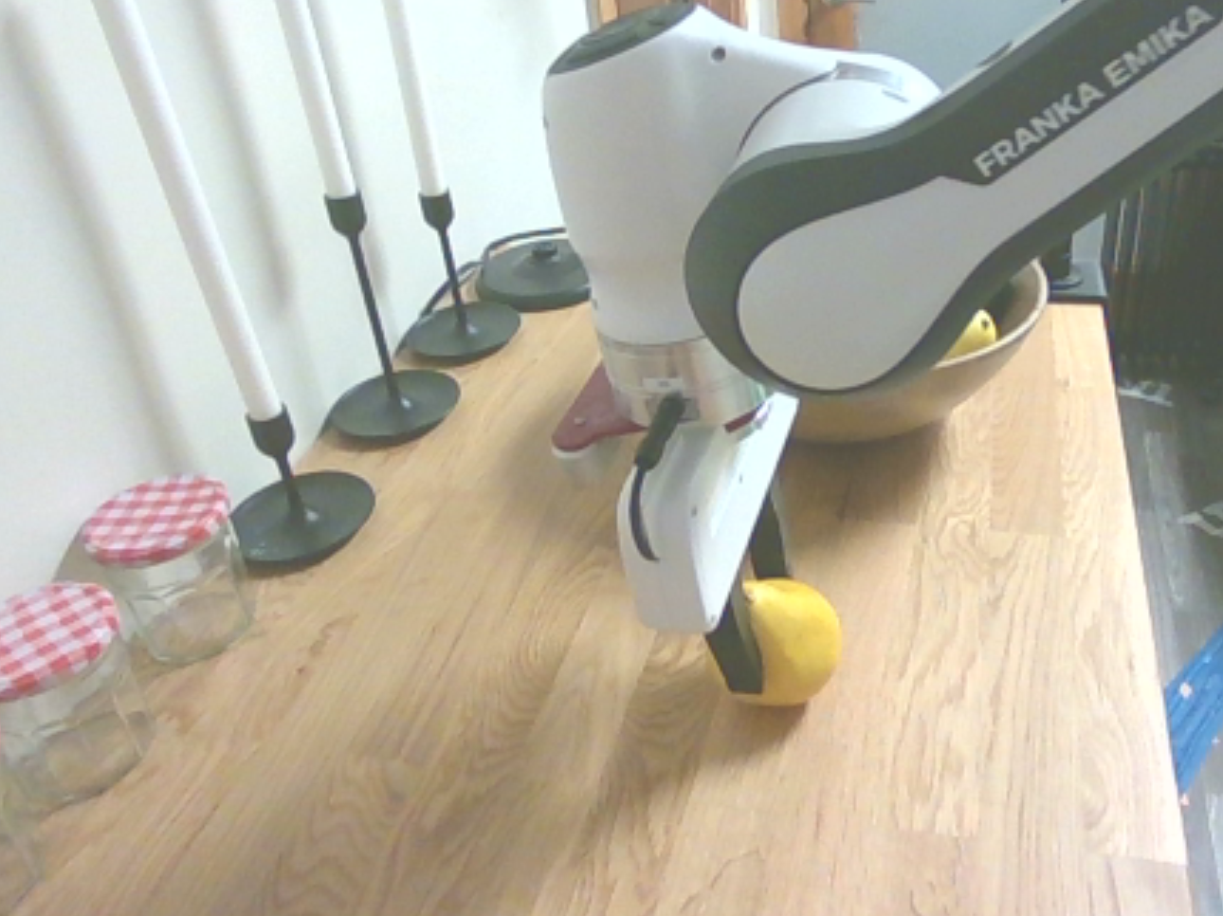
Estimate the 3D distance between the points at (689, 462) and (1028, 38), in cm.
23.1
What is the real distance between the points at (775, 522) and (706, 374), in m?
0.16
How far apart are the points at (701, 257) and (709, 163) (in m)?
0.08
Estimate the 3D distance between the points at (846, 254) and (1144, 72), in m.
0.11
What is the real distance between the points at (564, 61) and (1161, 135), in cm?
23.6
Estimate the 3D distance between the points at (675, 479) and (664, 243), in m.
0.10
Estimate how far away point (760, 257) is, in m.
0.37
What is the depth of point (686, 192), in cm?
46.1
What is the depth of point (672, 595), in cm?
49.1
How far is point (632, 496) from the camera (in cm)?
46.7
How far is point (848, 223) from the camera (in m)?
0.36
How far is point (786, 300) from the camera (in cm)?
37.4
